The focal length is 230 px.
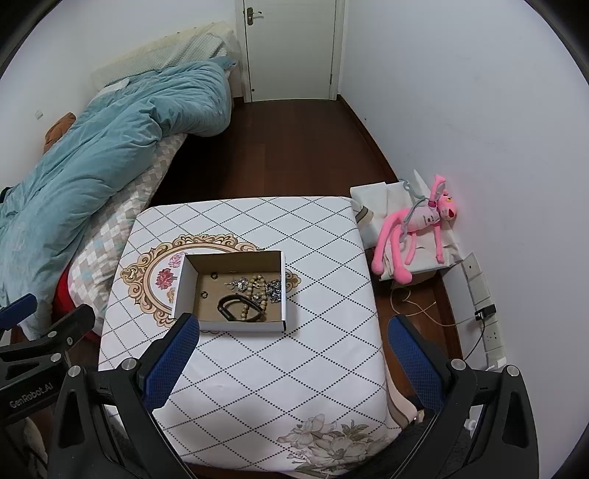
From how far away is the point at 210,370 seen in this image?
1.076 feet

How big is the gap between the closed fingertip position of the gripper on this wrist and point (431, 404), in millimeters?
90

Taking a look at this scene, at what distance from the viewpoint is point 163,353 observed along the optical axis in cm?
7.2

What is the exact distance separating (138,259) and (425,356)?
1.819 ft

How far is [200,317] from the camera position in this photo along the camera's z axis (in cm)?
37.8

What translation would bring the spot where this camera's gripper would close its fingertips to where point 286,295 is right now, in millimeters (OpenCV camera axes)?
(-13, 44, 277)

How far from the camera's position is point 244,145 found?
4.655 feet

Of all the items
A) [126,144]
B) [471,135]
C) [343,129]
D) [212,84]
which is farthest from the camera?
[343,129]

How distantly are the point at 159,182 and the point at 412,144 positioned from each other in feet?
3.589

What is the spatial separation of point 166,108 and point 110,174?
1.175 feet

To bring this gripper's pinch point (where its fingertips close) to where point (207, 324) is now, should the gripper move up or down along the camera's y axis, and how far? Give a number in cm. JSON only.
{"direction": "down", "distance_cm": 7.9}

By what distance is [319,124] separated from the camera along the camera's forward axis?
159.8 centimetres

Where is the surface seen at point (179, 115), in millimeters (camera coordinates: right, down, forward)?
(-435, -518, 680)

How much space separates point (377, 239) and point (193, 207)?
0.596m

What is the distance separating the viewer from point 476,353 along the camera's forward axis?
1.793 ft

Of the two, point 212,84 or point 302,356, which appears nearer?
point 302,356

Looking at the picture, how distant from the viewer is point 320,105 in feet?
5.998

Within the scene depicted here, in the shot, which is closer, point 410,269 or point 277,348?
point 277,348

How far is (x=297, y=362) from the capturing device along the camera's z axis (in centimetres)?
34.2

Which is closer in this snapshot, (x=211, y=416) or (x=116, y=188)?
(x=211, y=416)

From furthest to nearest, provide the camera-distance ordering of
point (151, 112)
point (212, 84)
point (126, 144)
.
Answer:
point (212, 84) → point (151, 112) → point (126, 144)

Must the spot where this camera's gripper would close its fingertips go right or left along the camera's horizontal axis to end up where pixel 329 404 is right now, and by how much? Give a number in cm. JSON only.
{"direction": "right", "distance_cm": 5.7}

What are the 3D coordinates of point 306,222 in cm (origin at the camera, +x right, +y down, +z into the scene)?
(2.9, -6.0, 49.5)

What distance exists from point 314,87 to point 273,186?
1.410 m

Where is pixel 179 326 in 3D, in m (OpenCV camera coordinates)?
(-0.051, 0.034, 0.089)

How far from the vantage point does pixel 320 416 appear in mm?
291

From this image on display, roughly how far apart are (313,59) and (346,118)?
0.678 metres
